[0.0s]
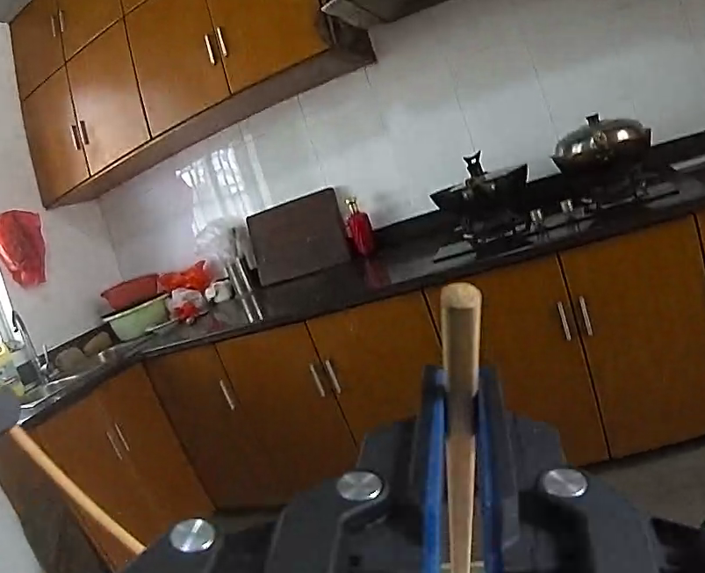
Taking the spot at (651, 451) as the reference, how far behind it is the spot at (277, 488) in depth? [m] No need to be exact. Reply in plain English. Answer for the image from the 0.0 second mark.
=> Close to 0.5 metres.
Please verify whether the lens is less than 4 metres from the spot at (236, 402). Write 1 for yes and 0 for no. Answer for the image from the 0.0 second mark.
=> 1
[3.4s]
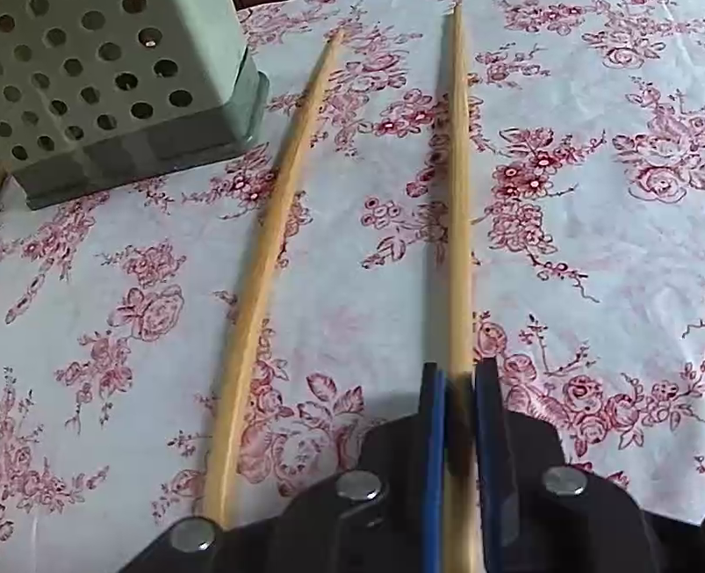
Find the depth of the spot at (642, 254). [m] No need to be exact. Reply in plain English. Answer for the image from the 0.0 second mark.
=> Approximately 1.2 metres.
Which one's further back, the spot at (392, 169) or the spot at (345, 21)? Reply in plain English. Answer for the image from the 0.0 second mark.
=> The spot at (392, 169) is the more distant one.
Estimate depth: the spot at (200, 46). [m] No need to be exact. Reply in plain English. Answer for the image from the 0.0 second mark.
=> About 1.7 metres.
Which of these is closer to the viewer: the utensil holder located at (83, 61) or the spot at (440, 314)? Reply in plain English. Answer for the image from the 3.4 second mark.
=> the spot at (440, 314)
